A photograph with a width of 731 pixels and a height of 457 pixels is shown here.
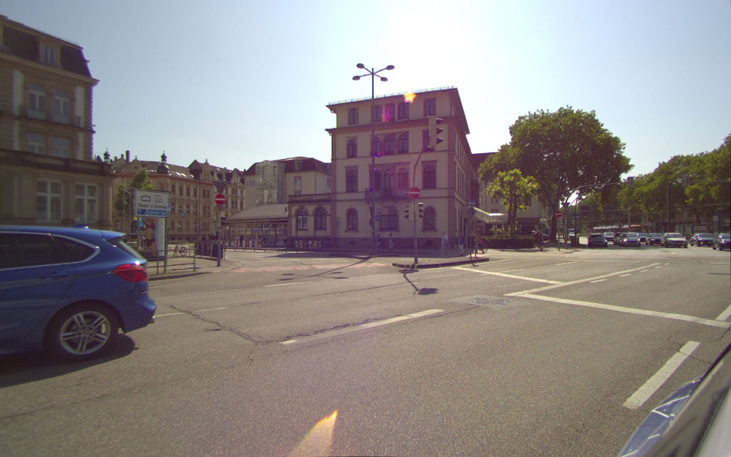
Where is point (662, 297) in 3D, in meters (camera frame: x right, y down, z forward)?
(6.61, 1.54, 8.28)

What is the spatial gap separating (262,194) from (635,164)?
63.2 metres

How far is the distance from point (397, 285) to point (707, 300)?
694cm

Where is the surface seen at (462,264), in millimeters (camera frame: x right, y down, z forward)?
(5168, 1966, 19201)

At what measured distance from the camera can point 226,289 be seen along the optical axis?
11.2 m

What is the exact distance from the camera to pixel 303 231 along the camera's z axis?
4520cm

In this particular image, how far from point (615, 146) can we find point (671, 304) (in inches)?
2061

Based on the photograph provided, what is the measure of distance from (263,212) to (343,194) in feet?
64.4

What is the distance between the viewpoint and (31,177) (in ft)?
86.7

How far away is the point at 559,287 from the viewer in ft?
31.7

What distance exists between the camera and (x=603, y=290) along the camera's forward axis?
9.28m

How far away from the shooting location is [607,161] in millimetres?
50970

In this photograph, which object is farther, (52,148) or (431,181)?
(431,181)

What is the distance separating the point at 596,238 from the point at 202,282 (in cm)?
4259

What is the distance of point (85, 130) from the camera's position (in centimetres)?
3426

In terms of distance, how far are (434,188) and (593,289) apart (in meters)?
30.0

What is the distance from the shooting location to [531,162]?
5138cm

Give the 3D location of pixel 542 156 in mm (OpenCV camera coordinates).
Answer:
(24428, -8766, 50672)

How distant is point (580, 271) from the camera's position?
559 inches

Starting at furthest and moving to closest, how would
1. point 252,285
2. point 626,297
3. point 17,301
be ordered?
point 252,285 > point 626,297 > point 17,301

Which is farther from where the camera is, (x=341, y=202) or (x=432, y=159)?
(x=341, y=202)

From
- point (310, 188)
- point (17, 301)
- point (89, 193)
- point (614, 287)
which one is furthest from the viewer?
point (310, 188)

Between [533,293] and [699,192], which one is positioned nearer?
[533,293]
